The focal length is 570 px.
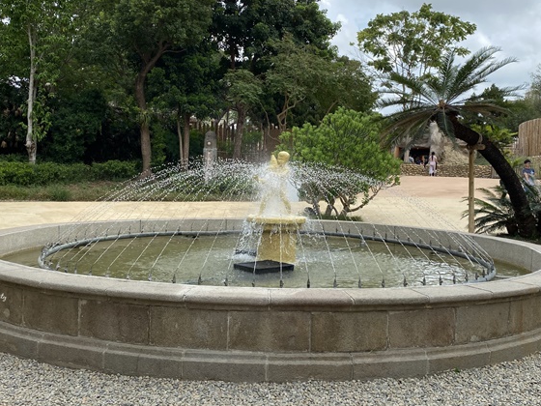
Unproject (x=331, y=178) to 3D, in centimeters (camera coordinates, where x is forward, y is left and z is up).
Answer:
(1556, -167, 67)

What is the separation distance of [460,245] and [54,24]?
69.2ft

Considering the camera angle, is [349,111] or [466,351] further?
[349,111]

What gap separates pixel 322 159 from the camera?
14.9 metres

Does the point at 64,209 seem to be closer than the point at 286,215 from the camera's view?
No

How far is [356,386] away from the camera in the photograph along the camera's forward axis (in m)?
4.20

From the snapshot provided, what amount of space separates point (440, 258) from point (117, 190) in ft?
58.4

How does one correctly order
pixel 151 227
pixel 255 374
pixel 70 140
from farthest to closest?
pixel 70 140 > pixel 151 227 > pixel 255 374

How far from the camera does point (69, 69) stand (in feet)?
87.3

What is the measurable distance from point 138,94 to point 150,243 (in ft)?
60.8

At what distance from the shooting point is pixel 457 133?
10927mm

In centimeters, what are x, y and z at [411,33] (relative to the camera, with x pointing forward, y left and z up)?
(3646, -911, 1099)

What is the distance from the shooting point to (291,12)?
2934 centimetres

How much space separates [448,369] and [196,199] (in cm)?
1872

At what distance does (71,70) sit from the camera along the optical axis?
2669cm

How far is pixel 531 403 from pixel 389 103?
330 inches

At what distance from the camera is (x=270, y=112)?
3022 cm

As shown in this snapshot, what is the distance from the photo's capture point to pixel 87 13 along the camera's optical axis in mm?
26397

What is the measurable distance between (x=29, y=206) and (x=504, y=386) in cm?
1652

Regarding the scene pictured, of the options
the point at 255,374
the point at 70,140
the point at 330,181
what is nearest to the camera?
the point at 255,374

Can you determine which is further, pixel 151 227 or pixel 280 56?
pixel 280 56

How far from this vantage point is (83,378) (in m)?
4.34

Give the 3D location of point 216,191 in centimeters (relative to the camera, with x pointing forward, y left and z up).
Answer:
(2433, 225, 48)
